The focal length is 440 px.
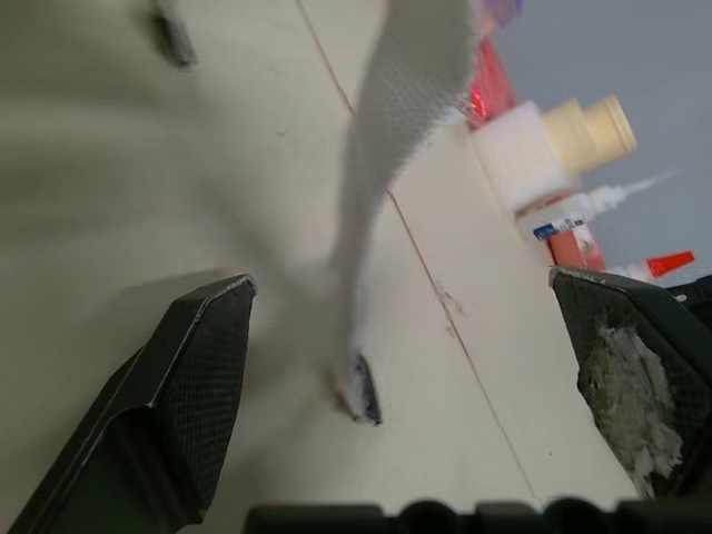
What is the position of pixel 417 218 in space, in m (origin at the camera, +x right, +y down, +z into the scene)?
(0.032, -0.026, 0.227)

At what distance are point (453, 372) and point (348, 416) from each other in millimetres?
85

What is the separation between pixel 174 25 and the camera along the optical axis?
0.427ft

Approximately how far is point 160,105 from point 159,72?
0.44 inches

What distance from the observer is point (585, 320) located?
86 mm

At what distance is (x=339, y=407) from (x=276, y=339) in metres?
0.028

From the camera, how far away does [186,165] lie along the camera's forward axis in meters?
0.116

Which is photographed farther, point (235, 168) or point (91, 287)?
point (235, 168)

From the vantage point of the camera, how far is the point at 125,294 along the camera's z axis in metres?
0.088

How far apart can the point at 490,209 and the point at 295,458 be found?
0.294 m

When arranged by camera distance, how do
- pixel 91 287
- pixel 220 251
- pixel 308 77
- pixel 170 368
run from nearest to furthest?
pixel 170 368 → pixel 91 287 → pixel 220 251 → pixel 308 77

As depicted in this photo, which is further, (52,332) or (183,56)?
(183,56)

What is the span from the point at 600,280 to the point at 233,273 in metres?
0.085

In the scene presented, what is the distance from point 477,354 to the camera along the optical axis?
0.223m

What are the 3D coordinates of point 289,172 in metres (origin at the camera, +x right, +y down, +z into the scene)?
(-0.023, -0.033, 0.150)

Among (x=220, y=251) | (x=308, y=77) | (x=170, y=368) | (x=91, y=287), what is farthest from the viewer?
(x=308, y=77)

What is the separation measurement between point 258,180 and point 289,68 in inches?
2.70

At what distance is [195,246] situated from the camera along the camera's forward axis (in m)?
0.108

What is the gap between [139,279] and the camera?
9.1 centimetres

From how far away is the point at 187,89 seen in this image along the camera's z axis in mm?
126

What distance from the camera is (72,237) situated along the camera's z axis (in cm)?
8.4

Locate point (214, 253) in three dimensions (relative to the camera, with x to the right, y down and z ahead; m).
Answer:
(-0.037, -0.004, 0.111)
